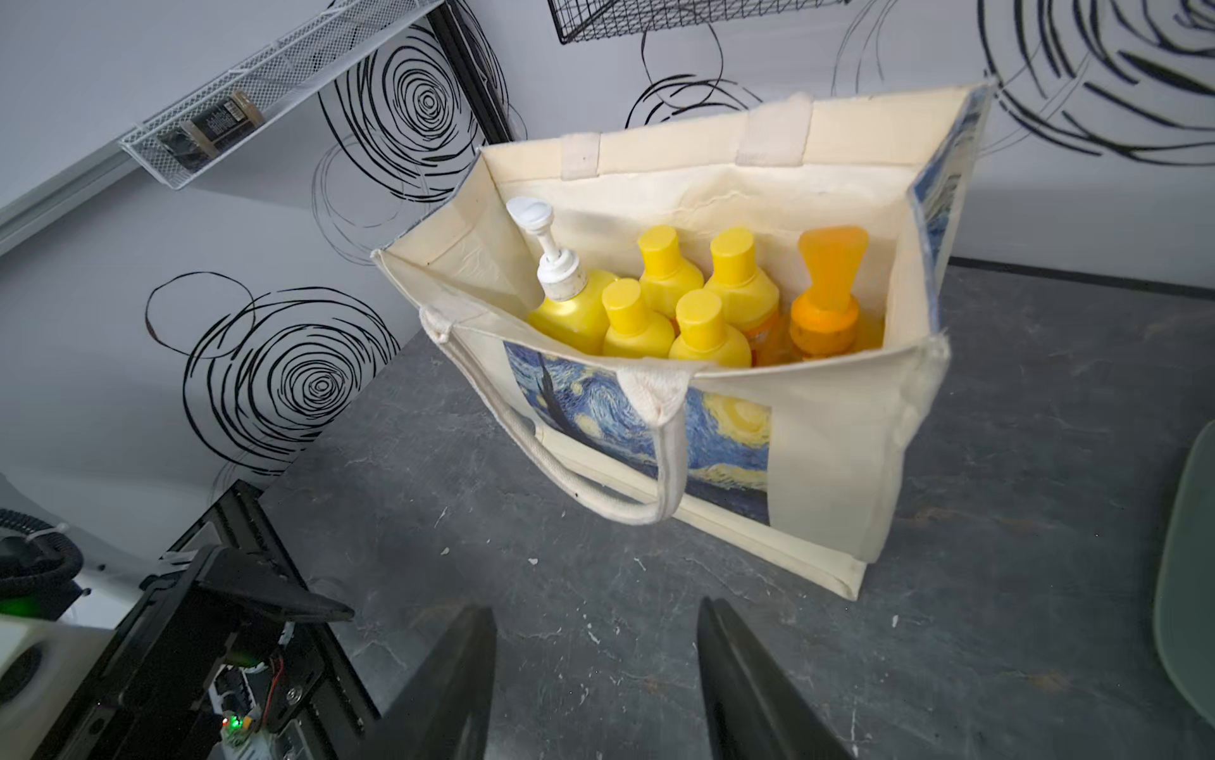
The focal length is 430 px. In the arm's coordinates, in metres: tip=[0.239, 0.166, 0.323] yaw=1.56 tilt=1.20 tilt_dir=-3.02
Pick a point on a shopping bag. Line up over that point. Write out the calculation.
Shopping bag: at (821, 427)
Spot straight below the gripper: (727, 731)
Offset right in the picture ≈ 0.084 m
Offset up in the picture ≈ 0.099 m
Picture right, in the arm's axes = (cos(yaw), sin(yaw)) = (cos(1.56), sin(1.56)) = (0.011, 1.000)
Picture up, in the arm's axes = (-sin(yaw), cos(yaw)) = (-1.000, 0.011)
Move = offset right × picture right + offset up × picture up = 0.084 × (0.011, 1.000) + 0.099 × (-1.000, 0.011) = (-0.098, 0.085) m
Goal = tip + move = (0.239, 0.166) + (-0.098, 0.085) = (0.141, 0.251) m
Distance to move = √((-0.098)² + 0.085²) = 0.130 m
Lined up to begin with (within 0.02 m)? 0.130 ≥ 0.02, so no
